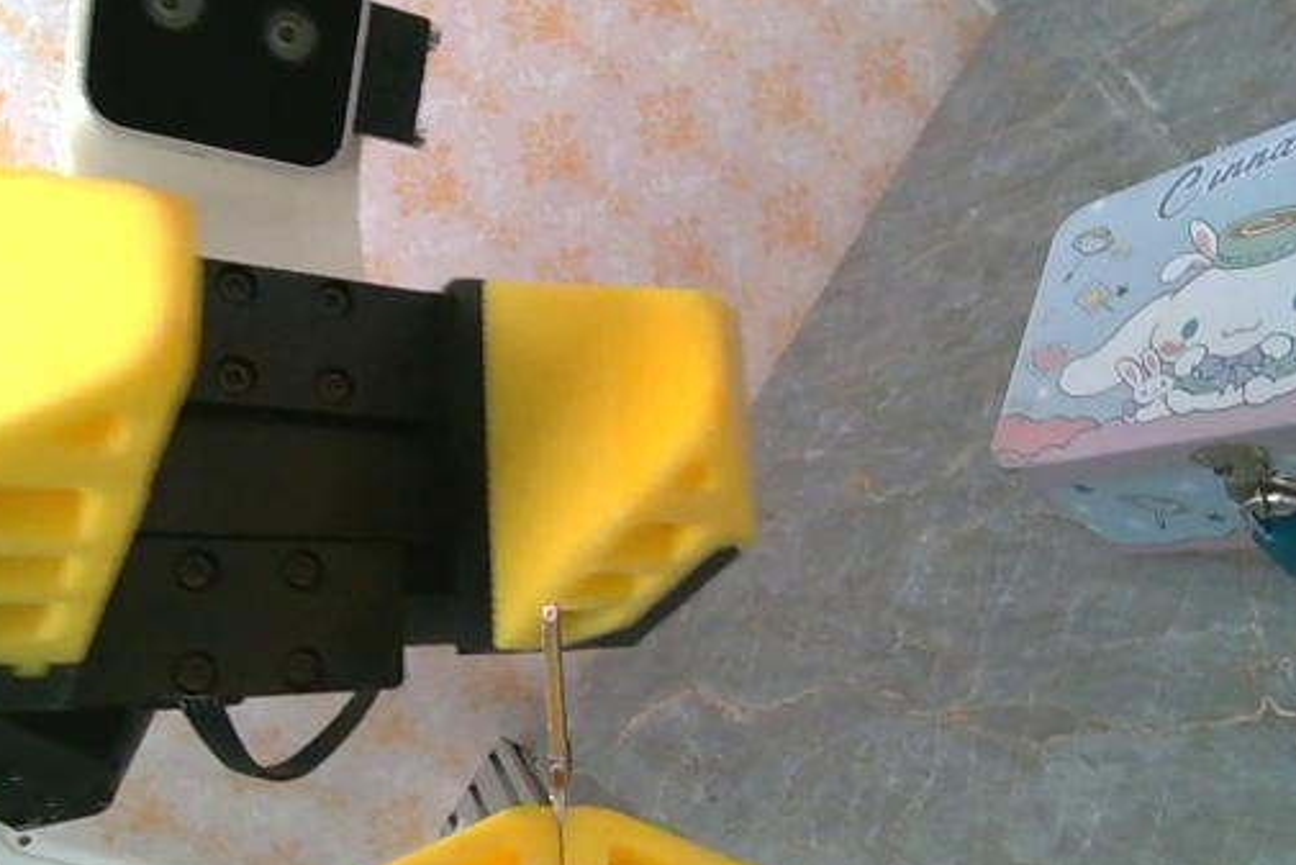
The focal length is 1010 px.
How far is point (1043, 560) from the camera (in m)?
0.44
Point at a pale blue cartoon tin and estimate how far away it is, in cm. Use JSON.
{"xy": [1204, 319], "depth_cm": 33.3}
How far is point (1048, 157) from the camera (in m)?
0.59
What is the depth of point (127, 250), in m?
0.08
